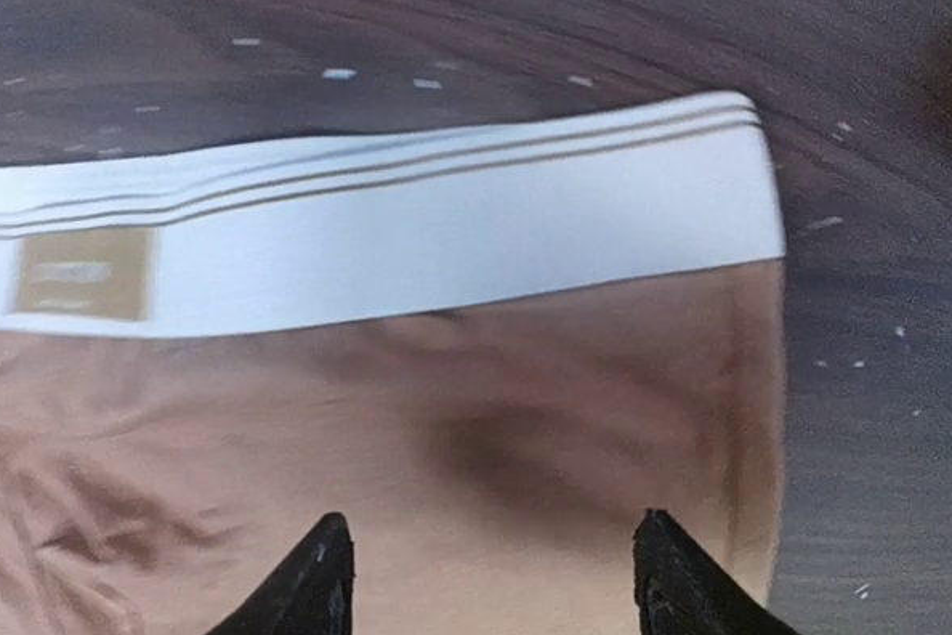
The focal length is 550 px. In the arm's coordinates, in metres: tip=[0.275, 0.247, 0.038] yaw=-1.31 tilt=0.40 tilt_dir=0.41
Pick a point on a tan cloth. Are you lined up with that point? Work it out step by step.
Tan cloth: at (494, 444)
Going straight down, the gripper lands at: (500, 481)
Error right in the image ≈ -0.001 m
Error up in the image ≈ 0.009 m
Image right, in the arm's axes = (cos(yaw), sin(yaw)) = (cos(-1.31), sin(-1.31)) = (0.258, -0.966)
Image up, in the arm's axes = (-sin(yaw), cos(yaw)) = (0.966, 0.258)
Move = error right × image right + error up × image up = -0.001 × (0.258, -0.966) + 0.009 × (0.966, 0.258) = (0.008, 0.003) m
Goal = tip + move = (0.275, 0.247) + (0.008, 0.003) = (0.283, 0.250) m
Length of the move = √(0.008² + 0.003²) = 0.009 m
Lined up (within 0.02 m)? 0.009 < 0.02, so yes
